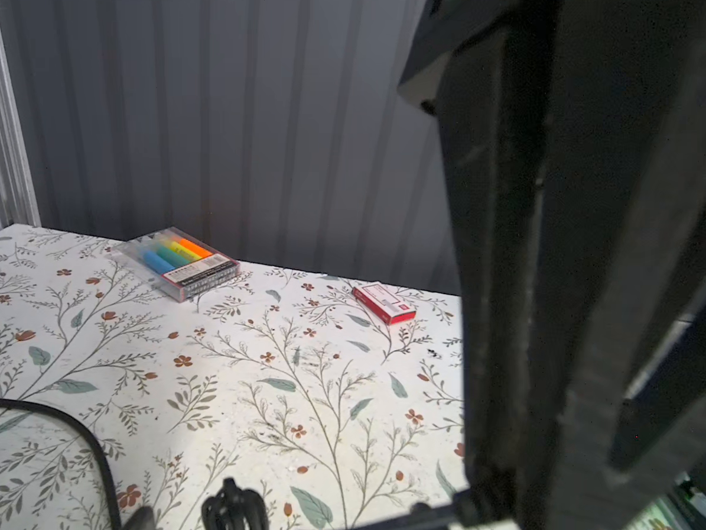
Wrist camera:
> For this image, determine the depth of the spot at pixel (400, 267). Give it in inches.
23.2 in
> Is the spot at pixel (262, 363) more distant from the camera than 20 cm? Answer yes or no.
yes
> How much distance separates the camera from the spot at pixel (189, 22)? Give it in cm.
46.0 cm
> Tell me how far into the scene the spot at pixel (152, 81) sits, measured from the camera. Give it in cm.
48.2 cm
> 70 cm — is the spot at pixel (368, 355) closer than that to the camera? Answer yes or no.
yes
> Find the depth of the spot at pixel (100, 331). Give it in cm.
34.8 cm
